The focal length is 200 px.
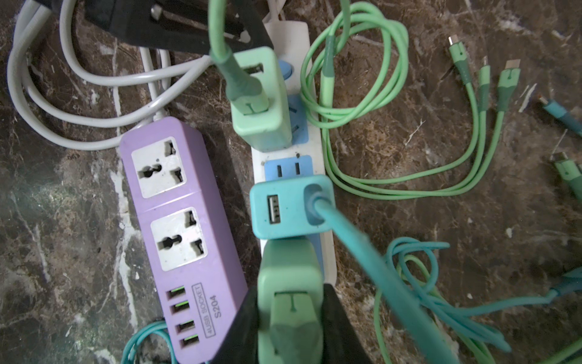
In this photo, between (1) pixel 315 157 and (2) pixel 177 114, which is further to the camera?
(2) pixel 177 114

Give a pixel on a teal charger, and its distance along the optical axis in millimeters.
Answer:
(284, 208), 95 millimeters

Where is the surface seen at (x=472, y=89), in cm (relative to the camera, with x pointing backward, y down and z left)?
(-16.5, -6.9, -14.8)

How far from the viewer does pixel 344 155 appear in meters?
0.171

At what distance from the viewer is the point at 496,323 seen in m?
0.158

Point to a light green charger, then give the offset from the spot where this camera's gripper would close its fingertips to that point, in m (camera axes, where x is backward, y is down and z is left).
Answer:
(261, 120), offset (-0.003, -0.077, 0.013)

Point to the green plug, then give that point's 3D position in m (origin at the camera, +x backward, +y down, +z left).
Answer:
[288,267], at (-0.077, 0.031, 0.001)

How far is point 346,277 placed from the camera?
16.5 cm

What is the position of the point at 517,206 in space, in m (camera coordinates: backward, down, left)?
(-0.162, 0.020, -0.181)

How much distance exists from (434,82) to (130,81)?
248 millimetres

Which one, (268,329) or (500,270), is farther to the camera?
(500,270)

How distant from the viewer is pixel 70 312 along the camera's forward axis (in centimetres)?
17.3

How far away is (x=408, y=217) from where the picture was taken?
0.166m

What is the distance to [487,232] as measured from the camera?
162mm

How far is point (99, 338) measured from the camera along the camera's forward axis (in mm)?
171

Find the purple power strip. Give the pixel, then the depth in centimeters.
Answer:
(176,220), 14.3 centimeters

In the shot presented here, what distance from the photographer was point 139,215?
14.3cm

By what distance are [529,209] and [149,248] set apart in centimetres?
29.0

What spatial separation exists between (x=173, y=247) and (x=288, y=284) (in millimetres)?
103

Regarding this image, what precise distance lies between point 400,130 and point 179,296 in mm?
204

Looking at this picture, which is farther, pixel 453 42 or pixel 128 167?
pixel 453 42
